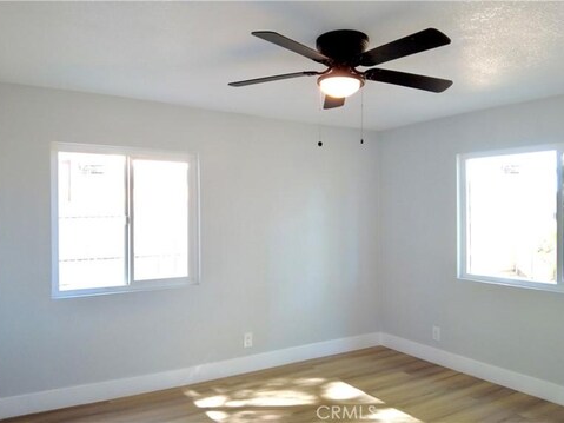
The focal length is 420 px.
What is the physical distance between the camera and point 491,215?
394 centimetres

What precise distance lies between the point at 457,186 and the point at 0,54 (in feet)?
12.3

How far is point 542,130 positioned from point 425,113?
98cm

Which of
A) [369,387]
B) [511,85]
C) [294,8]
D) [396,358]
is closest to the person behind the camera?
[294,8]

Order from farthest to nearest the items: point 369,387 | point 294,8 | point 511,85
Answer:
point 369,387 → point 511,85 → point 294,8

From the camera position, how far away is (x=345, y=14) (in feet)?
6.37

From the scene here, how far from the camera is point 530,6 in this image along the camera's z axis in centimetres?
188

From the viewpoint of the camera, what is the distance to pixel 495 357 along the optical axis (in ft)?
12.3

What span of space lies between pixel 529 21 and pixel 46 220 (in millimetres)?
3310

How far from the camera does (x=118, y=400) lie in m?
3.35

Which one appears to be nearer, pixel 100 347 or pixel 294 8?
pixel 294 8

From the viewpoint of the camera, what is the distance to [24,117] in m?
3.11

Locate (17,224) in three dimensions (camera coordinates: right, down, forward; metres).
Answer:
(-1.92, 0.09, 3.08)

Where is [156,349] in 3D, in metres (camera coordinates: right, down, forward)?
(-1.06, 1.16, 3.56)

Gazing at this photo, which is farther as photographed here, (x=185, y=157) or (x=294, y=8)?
(x=185, y=157)

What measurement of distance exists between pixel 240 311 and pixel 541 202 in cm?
279

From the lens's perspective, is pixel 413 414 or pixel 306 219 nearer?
pixel 413 414

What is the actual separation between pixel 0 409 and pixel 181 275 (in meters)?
1.58

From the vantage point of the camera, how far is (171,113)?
3.65 m

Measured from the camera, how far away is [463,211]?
160 inches

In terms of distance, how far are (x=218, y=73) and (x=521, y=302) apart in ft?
10.0

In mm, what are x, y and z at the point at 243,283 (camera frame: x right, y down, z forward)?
(-366, 677, 3996)

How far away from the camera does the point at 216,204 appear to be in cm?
385
